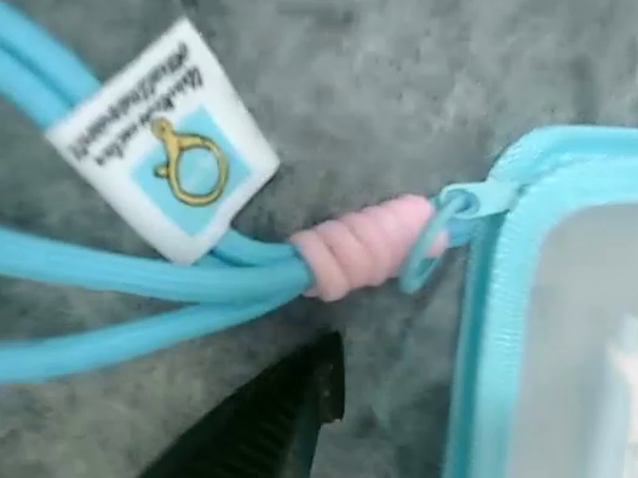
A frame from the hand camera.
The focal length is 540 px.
<question>will need to grip the ribbed pink sleeve, how wide is it
In inches, please. Digits only.</question>
<answer>0.7</answer>
<question>Can you tell how far the folded white tag is from the camera (inches)? Digits only.</question>
<answer>3.6</answer>
<question>Find the distance between the ribbed pink sleeve and the camera. In inches, please. Digits only.</question>
<answer>4.3</answer>
